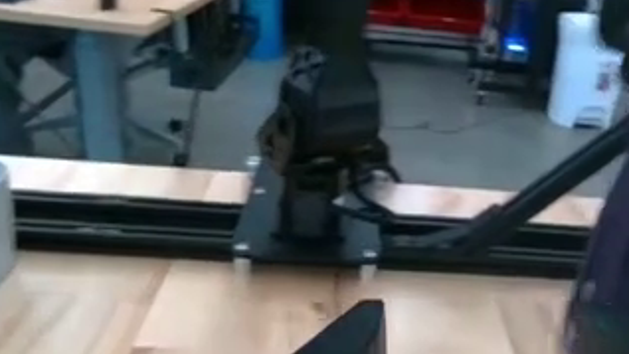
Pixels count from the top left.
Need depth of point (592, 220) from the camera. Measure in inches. Maybe 26.5 inches.
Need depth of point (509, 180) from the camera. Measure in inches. Maybe 111.3 inches.
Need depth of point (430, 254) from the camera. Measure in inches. Maybe 22.1 inches.
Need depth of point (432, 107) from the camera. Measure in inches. Maybe 142.9 inches.
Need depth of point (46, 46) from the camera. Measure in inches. Maybe 88.6 inches.
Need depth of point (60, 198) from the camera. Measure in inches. Maybe 24.5 inches.
